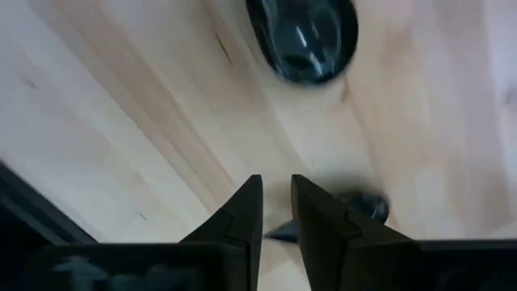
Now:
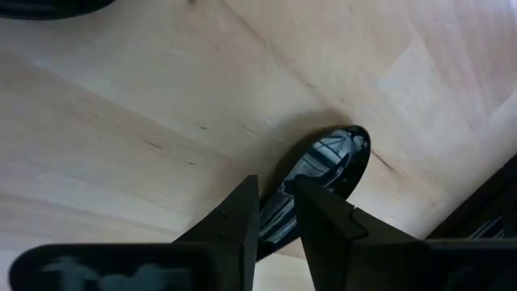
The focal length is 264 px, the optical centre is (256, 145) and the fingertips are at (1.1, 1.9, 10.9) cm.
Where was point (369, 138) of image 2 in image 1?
[389, 207]
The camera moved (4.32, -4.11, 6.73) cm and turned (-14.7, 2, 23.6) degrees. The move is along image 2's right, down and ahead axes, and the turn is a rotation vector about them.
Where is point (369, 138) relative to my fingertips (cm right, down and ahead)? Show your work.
Match in image 1: (389, 207)
Lens distortion: small
Without the rotation = (389, 207) rotated by (14.7, -2, -23.6) degrees = (377, 84)
Parallax in y = 84 - 138 = -54 px
Pixels from centre = 84 - 145 = -61 px
Depth = (focal length * move down - pixels from centre * move ahead) / parallax = (264 * (-4.11) - (-61) * 6.73) / (-54) = (-1085.04 - (-410.53)) / (-54) = -674.51 / (-54) = 12.5 cm
Right of the camera = (x - centre x) * depth / focal length = (369 - 256) * 12.5 / 264 = 5.4 cm
Down from the camera = (y - centre y) * depth / focal length = (138 - 145) * 12.5 / 264 = -0.3 cm
From the fingertips = (right, down, depth) - fingertips = (5.4, -0.3, 12.5) - (1.1, 1.9, 10.9) = (4.3, -2.2, 1.6) cm
Would the fingertips close on that exact spot? no
